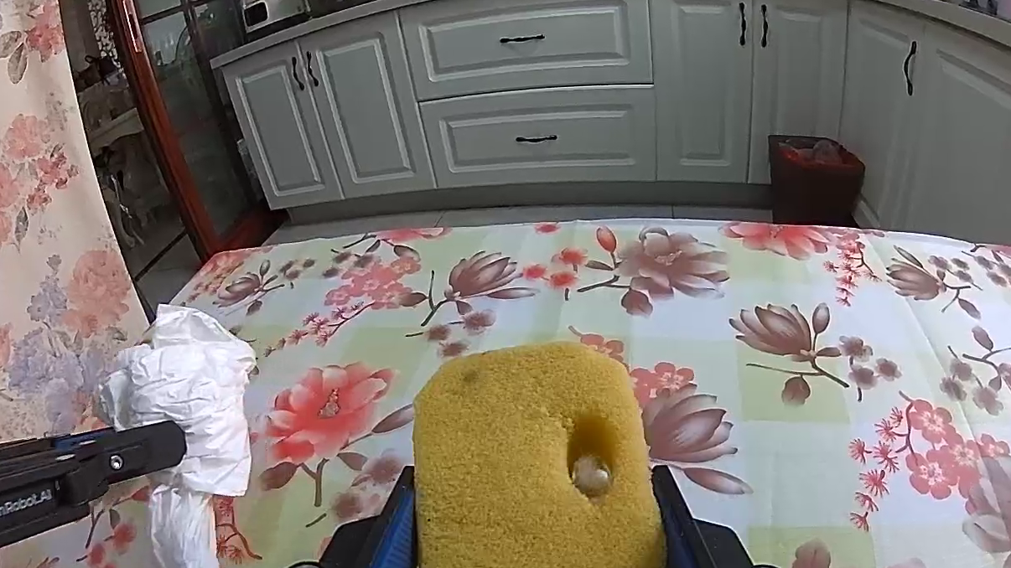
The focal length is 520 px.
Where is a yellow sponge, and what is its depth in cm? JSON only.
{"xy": [516, 547], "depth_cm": 9.8}
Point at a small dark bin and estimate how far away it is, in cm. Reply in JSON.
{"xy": [810, 192], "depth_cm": 122.2}
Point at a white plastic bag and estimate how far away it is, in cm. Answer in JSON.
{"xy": [190, 377], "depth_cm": 18.9}
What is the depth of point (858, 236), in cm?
33.1
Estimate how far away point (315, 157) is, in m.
1.68
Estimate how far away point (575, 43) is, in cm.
129.4
